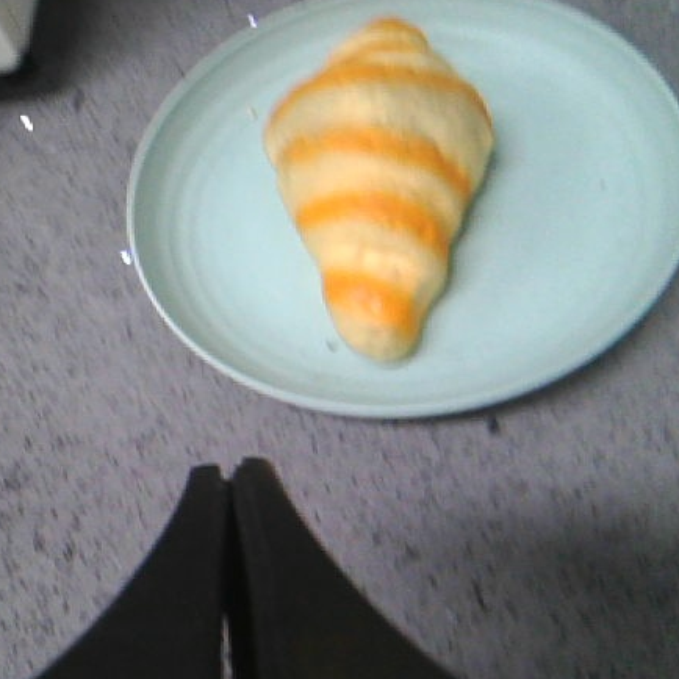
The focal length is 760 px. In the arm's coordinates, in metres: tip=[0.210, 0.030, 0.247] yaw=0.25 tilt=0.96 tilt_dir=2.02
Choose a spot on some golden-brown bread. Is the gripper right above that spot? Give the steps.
Golden-brown bread: at (382, 188)
Spot straight below the gripper: (366, 655)
Gap right in the image ≈ 0.027 m
Gap up in the image ≈ 0.138 m
Image right, in the arm's axes = (cos(yaw), sin(yaw)) = (cos(0.25), sin(0.25)) = (0.969, 0.247)
Image up, in the arm's axes = (-sin(yaw), cos(yaw)) = (-0.247, 0.969)
Move = gap right × image right + gap up × image up = 0.027 × (0.969, 0.247) + 0.138 × (-0.247, 0.969) = (-0.008, 0.140) m
New position = tip + move = (0.210, 0.030) + (-0.008, 0.140) = (0.202, 0.170) m
Length of the move = √((-0.008)² + 0.140²) = 0.140 m
Lined up (within 0.02 m)? 0.140 ≥ 0.02, so no
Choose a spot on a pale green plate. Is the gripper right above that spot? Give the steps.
Pale green plate: at (578, 299)
Spot straight below the gripper: (366, 655)
Gap right in the image ≈ 0.085 m
Gap up in the image ≈ 0.106 m
Image right, in the arm's axes = (cos(yaw), sin(yaw)) = (cos(0.25), sin(0.25)) = (0.969, 0.247)
Image up, in the arm's axes = (-sin(yaw), cos(yaw)) = (-0.247, 0.969)
Move = gap right × image right + gap up × image up = 0.085 × (0.969, 0.247) + 0.106 × (-0.247, 0.969) = (0.056, 0.124) m
New position = tip + move = (0.210, 0.030) + (0.056, 0.124) = (0.266, 0.154) m
Length of the move = √(0.056² + 0.124²) = 0.136 m
Lined up (within 0.02 m)? 0.136 ≥ 0.02, so no
